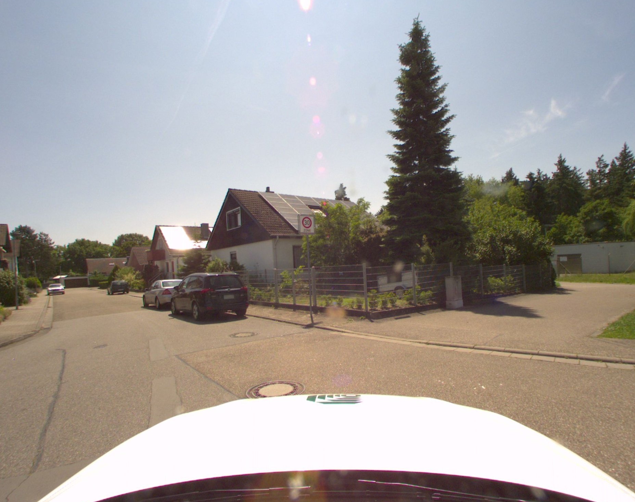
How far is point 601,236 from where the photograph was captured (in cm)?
4789

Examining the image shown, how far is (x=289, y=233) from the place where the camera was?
20124 mm

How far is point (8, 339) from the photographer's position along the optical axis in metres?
9.27

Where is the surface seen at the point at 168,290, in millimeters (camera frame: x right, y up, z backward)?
(-7003, -1829, -15826)

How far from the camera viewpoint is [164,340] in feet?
26.9

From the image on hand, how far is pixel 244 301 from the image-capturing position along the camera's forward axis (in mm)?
11843

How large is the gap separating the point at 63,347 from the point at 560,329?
11.7 meters

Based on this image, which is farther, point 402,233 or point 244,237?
point 244,237

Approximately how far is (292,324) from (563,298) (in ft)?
39.5

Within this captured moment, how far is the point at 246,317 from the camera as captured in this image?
11936mm

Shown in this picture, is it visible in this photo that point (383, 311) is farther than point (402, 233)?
No

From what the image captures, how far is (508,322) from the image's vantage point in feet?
27.8

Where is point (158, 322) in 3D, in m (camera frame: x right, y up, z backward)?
(-5.47, -2.46, -11.57)

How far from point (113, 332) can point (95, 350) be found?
282cm

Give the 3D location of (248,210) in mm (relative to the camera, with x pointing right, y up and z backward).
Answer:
(-4373, 2500, -21344)

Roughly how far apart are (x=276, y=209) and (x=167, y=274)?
2198cm

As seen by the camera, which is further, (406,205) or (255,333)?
(406,205)

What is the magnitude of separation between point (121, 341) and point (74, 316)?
10059 millimetres

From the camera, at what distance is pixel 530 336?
6.46m

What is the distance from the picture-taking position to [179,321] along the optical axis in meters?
11.7

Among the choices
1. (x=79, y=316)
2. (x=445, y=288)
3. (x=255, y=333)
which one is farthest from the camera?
(x=79, y=316)

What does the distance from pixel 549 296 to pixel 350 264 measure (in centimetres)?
966

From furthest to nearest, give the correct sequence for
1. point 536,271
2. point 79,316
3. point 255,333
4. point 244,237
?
point 244,237 → point 536,271 → point 79,316 → point 255,333
